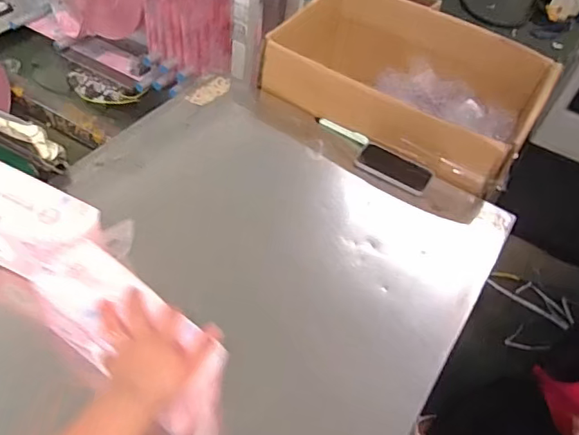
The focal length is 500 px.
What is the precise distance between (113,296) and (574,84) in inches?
61.47

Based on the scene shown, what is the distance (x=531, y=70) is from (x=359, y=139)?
19.03 inches

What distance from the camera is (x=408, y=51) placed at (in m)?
1.395

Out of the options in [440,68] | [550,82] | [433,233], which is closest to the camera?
[433,233]

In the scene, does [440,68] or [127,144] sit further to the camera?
[440,68]

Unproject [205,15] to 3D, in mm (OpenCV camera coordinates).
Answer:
(-301, -710, 1785)

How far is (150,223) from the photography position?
38.84 inches

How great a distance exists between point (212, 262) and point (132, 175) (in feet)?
0.756

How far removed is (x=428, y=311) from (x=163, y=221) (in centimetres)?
52.3

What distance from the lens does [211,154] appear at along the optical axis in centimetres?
101.3

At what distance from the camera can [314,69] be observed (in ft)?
3.608

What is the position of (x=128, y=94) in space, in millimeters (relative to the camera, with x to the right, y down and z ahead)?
(-704, -529, 2166)

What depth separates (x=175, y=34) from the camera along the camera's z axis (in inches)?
75.77

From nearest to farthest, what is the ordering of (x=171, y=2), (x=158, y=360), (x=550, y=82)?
(x=158, y=360), (x=550, y=82), (x=171, y=2)

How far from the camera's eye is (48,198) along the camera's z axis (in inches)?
27.28

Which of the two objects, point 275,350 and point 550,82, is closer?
point 275,350

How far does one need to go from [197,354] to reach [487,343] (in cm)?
159.5

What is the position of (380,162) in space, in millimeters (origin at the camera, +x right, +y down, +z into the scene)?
(181, -110, 1034)

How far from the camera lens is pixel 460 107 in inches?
51.46

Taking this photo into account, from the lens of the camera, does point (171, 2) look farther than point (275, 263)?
Yes

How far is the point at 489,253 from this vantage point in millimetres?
937

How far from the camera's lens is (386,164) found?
1.035 meters

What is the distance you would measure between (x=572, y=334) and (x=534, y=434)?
30.59 inches
